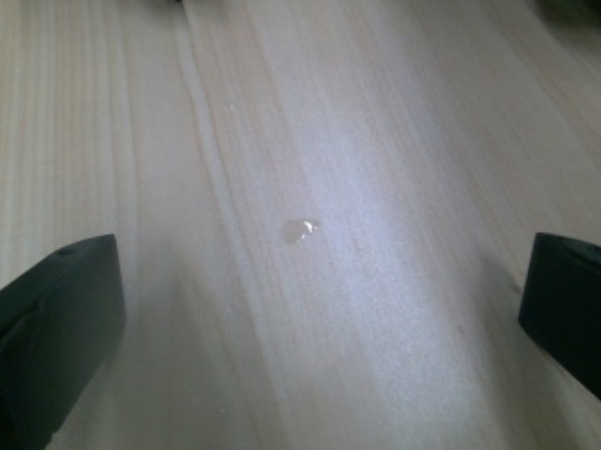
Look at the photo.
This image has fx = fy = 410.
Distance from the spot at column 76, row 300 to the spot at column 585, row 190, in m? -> The vector from the spot at column 585, row 190 to the spot at column 76, row 300 has a length of 0.128 m.
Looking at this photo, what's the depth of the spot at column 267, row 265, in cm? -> From where the picture was taken, the spot at column 267, row 265 is about 10.2 cm away.
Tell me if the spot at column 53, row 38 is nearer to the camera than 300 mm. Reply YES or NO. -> YES
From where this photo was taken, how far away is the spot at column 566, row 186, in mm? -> The depth of the spot at column 566, row 186 is 116 mm.
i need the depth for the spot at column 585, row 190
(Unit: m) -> The spot at column 585, row 190 lies at roughly 0.115 m from the camera.
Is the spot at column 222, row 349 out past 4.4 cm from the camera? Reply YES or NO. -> YES
